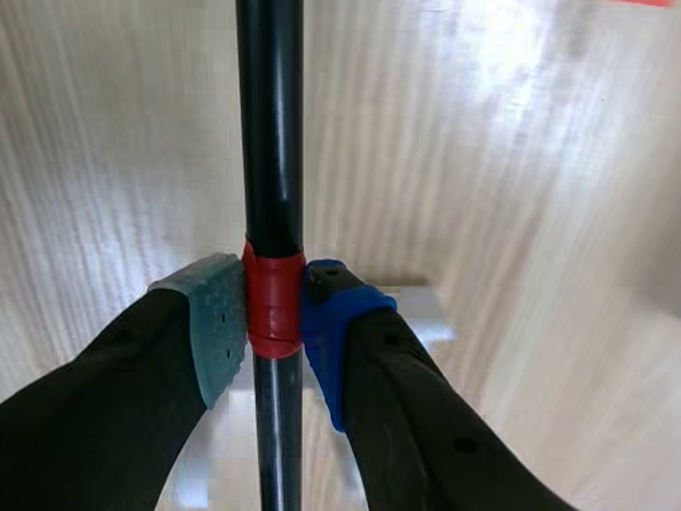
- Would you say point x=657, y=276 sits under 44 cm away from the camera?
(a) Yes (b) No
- a
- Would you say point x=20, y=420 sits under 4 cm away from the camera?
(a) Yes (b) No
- b
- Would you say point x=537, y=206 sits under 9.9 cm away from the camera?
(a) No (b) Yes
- a
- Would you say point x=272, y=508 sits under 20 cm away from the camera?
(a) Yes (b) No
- a
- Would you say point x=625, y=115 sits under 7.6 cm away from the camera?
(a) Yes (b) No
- b
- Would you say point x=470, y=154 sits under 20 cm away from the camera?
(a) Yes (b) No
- a
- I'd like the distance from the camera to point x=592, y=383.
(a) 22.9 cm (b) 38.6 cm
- a
